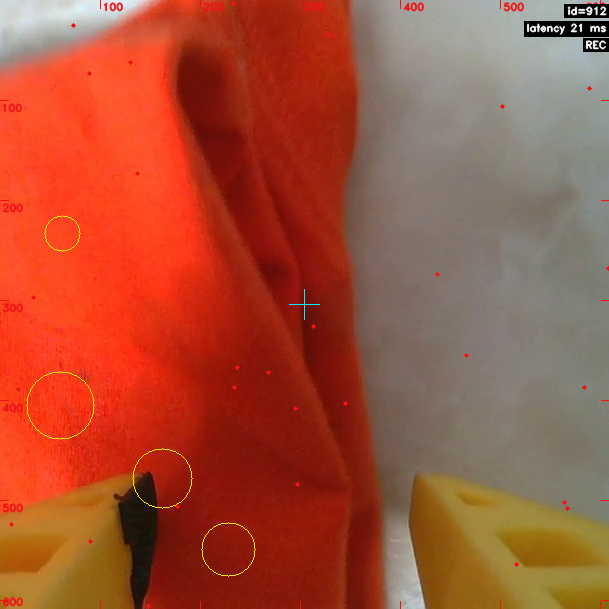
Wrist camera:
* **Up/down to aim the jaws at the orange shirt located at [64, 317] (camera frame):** up
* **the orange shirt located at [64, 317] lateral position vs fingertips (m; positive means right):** -0.048
